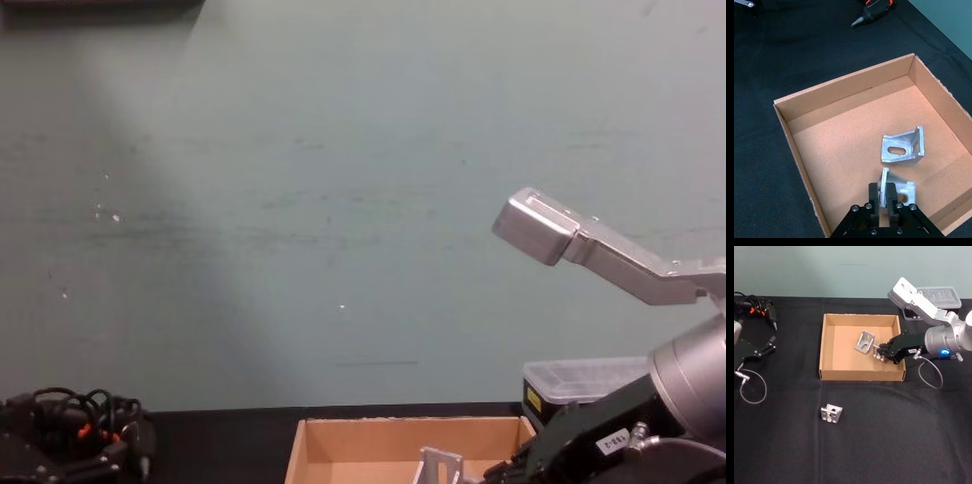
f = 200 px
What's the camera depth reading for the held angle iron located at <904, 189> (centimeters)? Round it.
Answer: 17 centimeters
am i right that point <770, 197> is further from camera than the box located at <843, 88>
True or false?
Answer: false
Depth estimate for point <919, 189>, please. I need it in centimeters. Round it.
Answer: 22 centimeters
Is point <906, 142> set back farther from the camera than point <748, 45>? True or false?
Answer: false
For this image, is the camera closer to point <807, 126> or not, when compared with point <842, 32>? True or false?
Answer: true
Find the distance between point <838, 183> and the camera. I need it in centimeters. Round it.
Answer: 22 centimeters
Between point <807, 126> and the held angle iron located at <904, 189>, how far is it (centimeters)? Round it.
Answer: 15 centimeters
